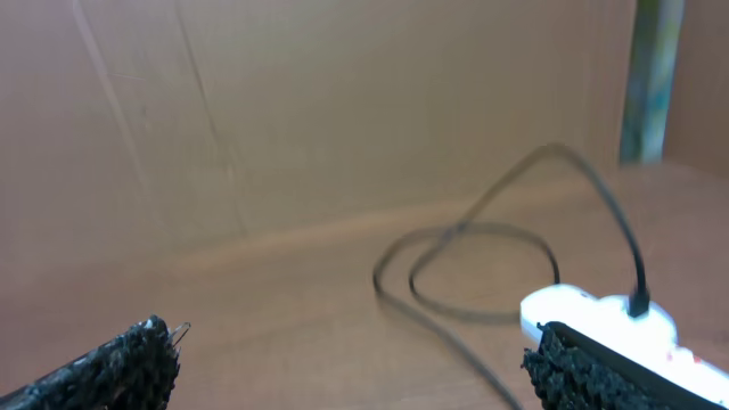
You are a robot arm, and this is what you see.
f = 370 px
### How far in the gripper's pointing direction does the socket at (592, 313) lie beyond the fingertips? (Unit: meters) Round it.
0.15 m

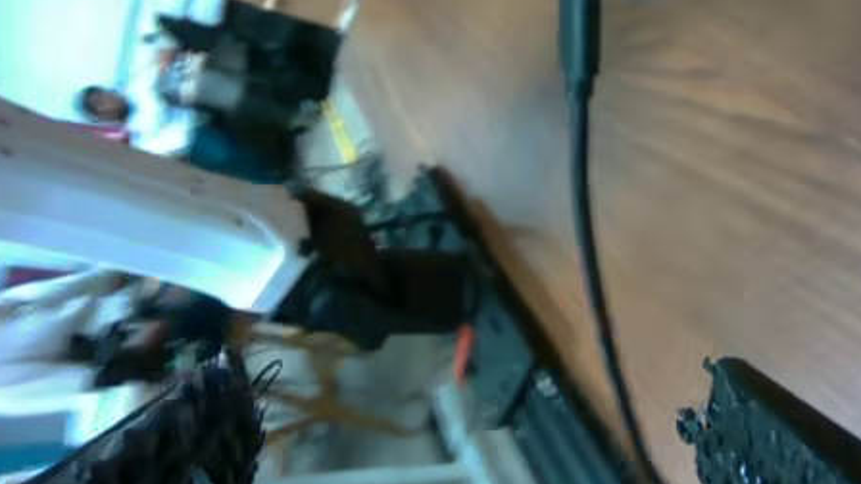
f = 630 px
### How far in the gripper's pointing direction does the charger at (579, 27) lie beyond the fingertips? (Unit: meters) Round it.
0.06 m

